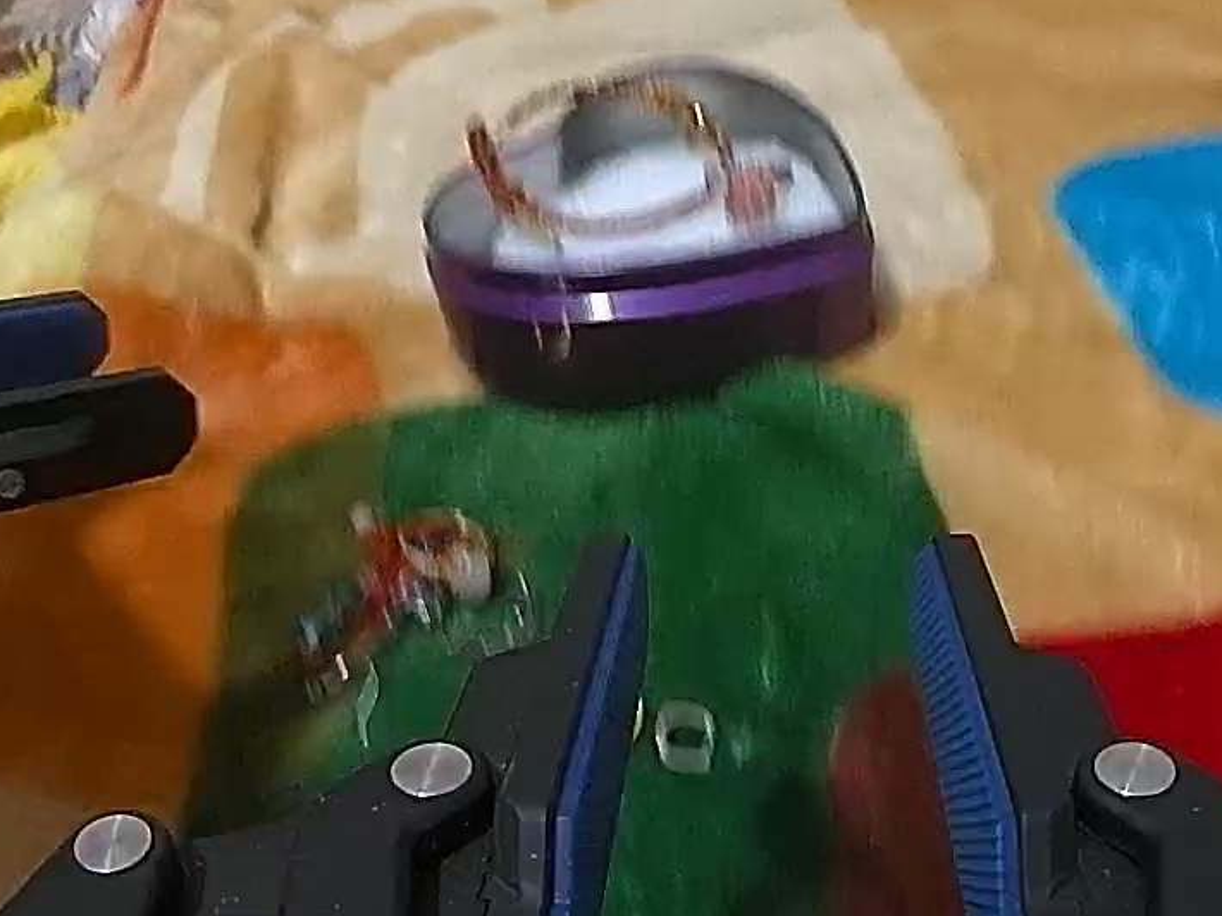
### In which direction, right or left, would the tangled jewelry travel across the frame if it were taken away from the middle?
left

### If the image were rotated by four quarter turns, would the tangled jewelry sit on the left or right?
left

